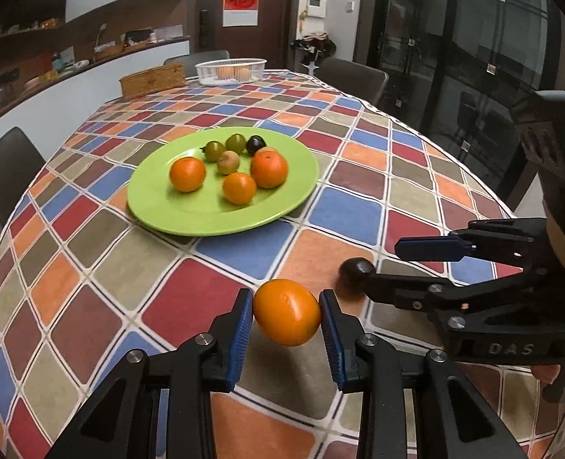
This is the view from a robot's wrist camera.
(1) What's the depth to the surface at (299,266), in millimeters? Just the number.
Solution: 186
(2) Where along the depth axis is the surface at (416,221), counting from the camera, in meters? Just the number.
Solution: 0.234
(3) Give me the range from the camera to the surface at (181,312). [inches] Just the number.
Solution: 6.0
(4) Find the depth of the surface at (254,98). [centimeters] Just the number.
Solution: 53.1
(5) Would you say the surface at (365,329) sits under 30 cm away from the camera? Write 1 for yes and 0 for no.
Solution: 1
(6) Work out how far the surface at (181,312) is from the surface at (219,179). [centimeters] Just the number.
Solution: 15.7
